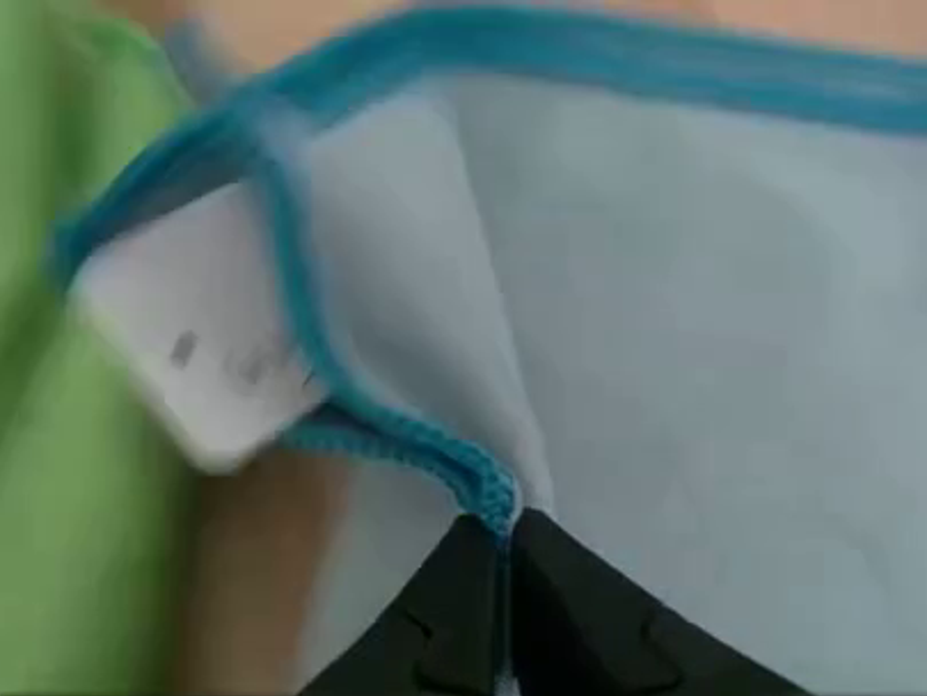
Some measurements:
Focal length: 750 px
Input: To keep the white tag at pixel x=175, y=287 in view, which half of the photo should you cover, the left or right?
Output: right
Input: If you covered the right half of this photo with your hand, would most of the white tag at pixel x=175, y=287 still be visible?
Output: yes
